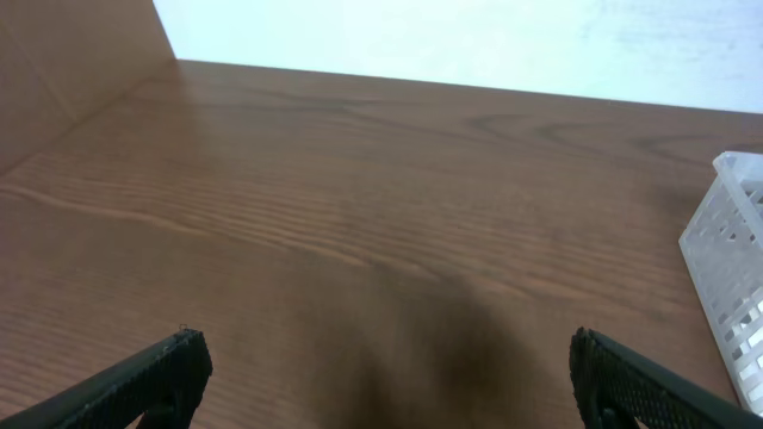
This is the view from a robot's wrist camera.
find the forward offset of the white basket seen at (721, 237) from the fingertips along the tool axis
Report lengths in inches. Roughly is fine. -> 7 inches
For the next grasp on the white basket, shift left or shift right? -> right
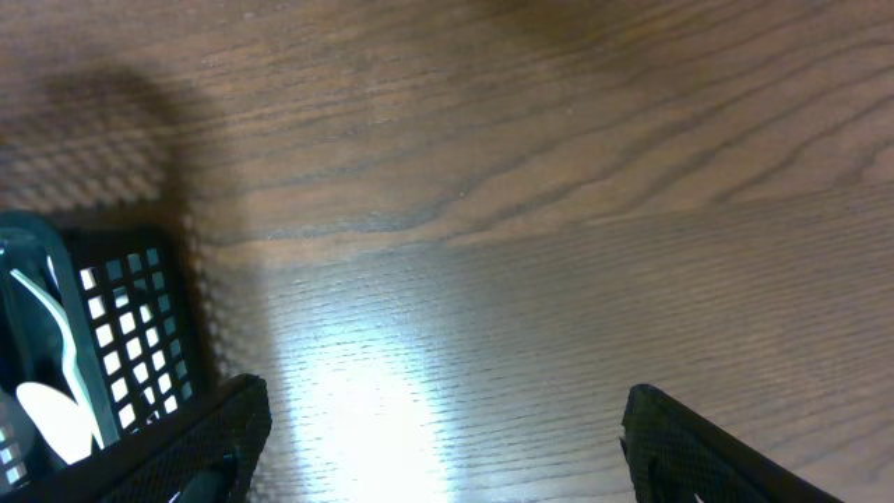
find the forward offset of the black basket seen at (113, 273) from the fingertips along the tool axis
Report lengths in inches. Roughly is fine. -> 4 inches
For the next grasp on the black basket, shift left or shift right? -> left
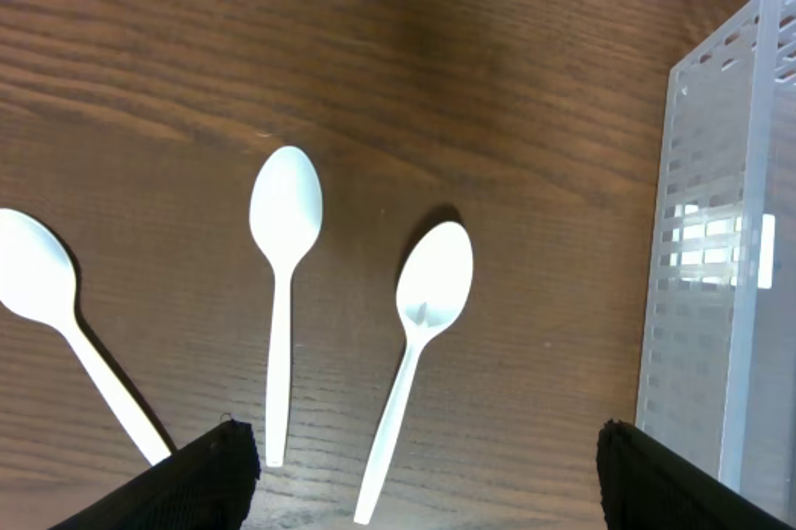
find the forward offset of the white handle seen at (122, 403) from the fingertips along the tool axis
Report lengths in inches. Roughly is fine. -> 5 inches
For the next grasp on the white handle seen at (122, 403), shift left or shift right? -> left
